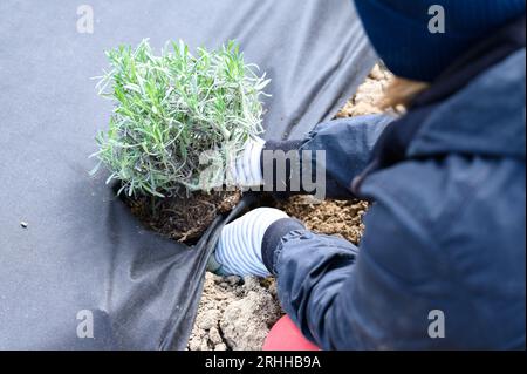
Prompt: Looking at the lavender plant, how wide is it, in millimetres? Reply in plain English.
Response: The physical width of the lavender plant comes out to 247 mm.

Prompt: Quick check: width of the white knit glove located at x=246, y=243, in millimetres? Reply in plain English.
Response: The white knit glove located at x=246, y=243 is roughly 108 mm across.

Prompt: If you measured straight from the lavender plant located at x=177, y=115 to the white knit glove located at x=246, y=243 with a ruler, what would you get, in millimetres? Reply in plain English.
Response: The direct distance between the lavender plant located at x=177, y=115 and the white knit glove located at x=246, y=243 works out to 198 mm.

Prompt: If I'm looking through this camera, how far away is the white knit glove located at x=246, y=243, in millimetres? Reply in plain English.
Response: The white knit glove located at x=246, y=243 sits 1189 mm from the camera.

